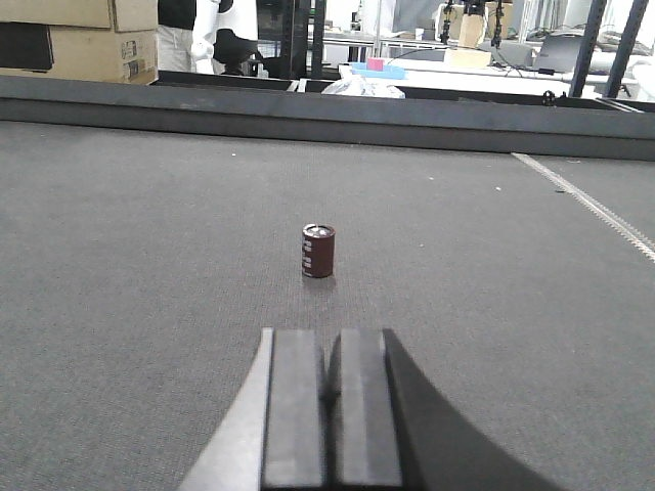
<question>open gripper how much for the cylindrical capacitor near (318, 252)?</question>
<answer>0.028 m</answer>
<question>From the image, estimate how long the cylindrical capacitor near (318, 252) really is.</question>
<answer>0.047 m</answer>
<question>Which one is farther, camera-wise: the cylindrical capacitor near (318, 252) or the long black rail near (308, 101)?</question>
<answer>the long black rail</answer>
